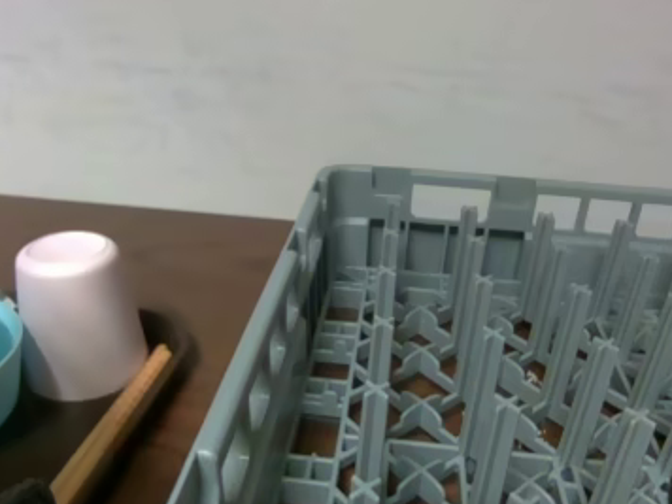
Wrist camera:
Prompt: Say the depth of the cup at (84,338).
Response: 34.4 cm.

